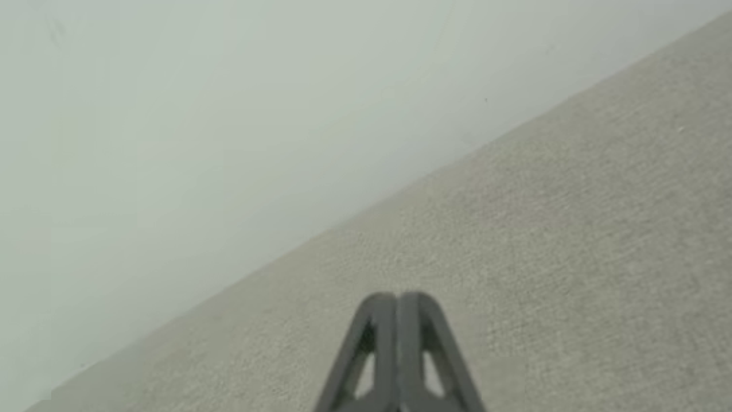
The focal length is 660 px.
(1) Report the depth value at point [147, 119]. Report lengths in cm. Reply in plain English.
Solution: Somewhere near 70.4cm.
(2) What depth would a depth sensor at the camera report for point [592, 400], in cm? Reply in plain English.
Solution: Looks like 24.0cm.
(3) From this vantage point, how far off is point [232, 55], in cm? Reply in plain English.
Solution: Depth: 65.5cm.
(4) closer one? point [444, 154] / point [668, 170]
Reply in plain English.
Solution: The nearer one is point [668, 170].
